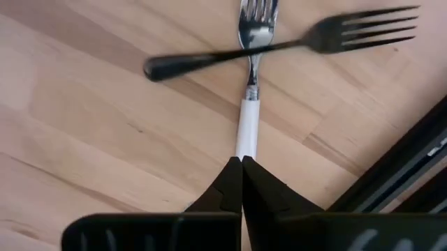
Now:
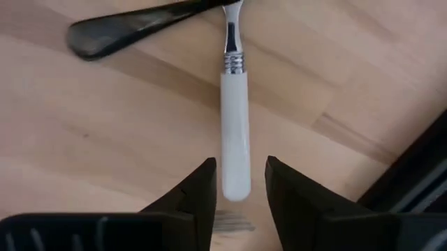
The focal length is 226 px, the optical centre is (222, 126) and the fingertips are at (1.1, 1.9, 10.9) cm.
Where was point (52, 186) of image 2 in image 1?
[106, 165]
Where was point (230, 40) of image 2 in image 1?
[250, 78]
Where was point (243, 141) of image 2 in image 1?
[251, 146]
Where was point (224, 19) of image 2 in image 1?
[248, 64]
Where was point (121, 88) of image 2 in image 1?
[172, 102]
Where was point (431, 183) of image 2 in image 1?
[386, 191]
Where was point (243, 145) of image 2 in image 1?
[251, 149]
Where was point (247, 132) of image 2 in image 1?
[255, 140]
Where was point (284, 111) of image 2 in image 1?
[284, 129]
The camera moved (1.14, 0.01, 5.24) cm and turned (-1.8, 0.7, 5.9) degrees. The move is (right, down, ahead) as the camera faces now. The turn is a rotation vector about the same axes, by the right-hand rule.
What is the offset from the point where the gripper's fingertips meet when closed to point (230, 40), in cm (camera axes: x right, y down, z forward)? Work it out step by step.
In image 1: (250, 78)
Lens distortion: small
Corrected for the turn = (250, 78) rotated by (1.8, -0.7, -5.9) degrees = (242, 68)
Disparity in y = 68 - 40 = 28 px
Pixels from centre = 68 - 126 = -58 px
Depth = (focal length * move down - pixels from centre * move ahead) / disparity = (226 * 0.01 - (-58) * 5.24) / 28 = (2.26 - (-303.92)) / 28 = 306.18 / 28 = 10.9 cm
Right of the camera = (x - centre x) * depth / focal length = (230 - 222) * 10.9 / 226 = 0.4 cm
Down from the camera = (y - centre y) * depth / focal length = (40 - 126) * 10.9 / 226 = -4.1 cm
From the fingertips = (right, down, depth) - fingertips = (0.4, -4.1, 10.9) - (1.1, 1.9, 10.9) = (-0.7, -6.0, 0.0) cm
If I closed now, would that point be between the fingertips? no
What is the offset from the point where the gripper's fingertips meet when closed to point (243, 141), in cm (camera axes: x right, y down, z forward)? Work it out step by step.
In image 1: (251, 146)
Lens distortion: small
Corrected for the turn = (251, 146) rotated by (1.8, -0.7, -5.9) degrees = (250, 136)
Disparity in x = 250 - 243 = 7 px, too small to triangulate
Depth: about 12.6 cm
Right of the camera = (x - centre x) * depth / focal length = (243 - 222) * 12.6 / 226 = 1.2 cm
Down from the camera = (y - centre y) * depth / focal length = (141 - 126) * 12.6 / 226 = 0.8 cm
From the fingertips = (right, down, depth) - fingertips = (1.2, 0.8, 12.6) - (1.1, 1.9, 10.9) = (0.1, -1.1, 1.7) cm
If I closed now, would that point be between the fingertips? no
